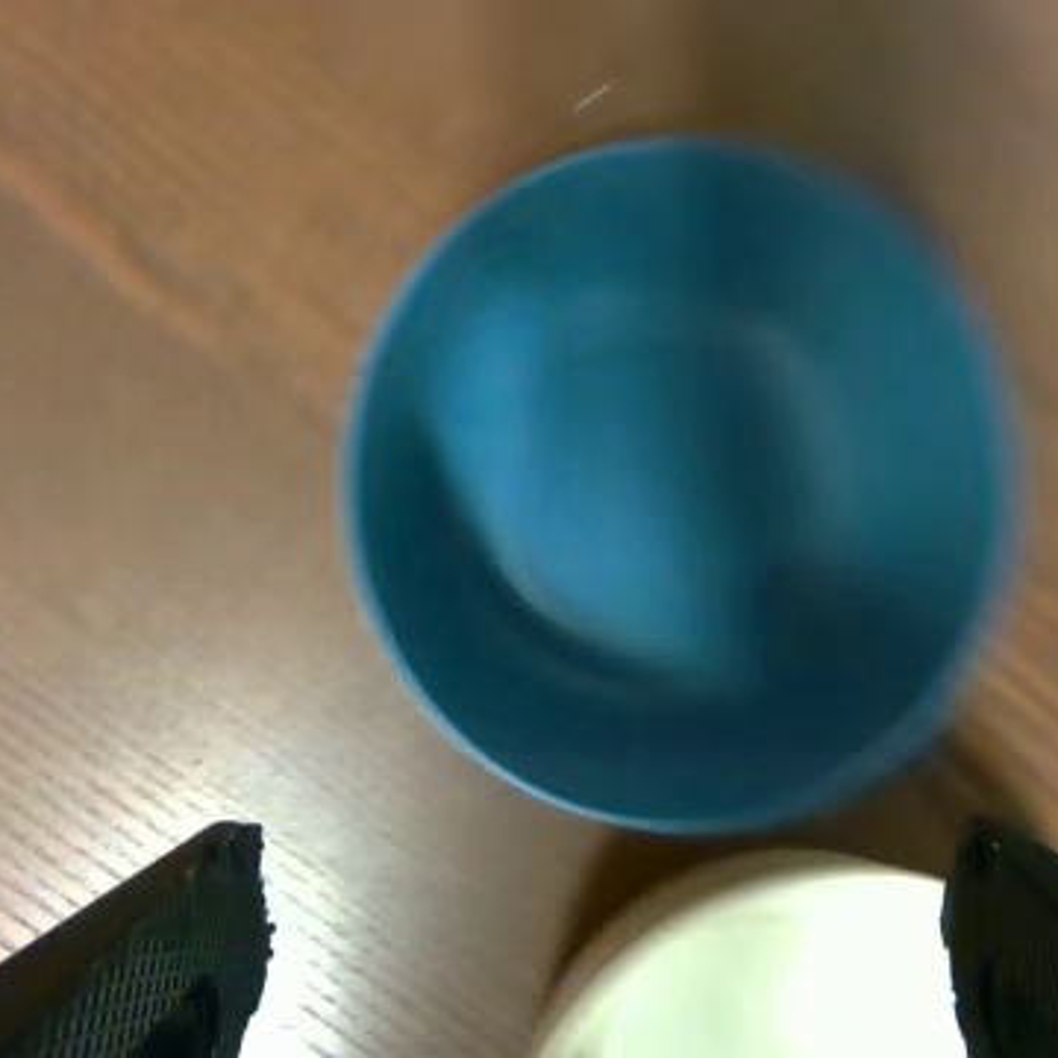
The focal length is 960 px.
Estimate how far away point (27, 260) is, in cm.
26.8
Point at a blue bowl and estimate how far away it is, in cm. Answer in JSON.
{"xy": [680, 489], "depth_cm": 29.6}
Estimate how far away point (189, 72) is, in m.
0.28
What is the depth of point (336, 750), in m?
0.28
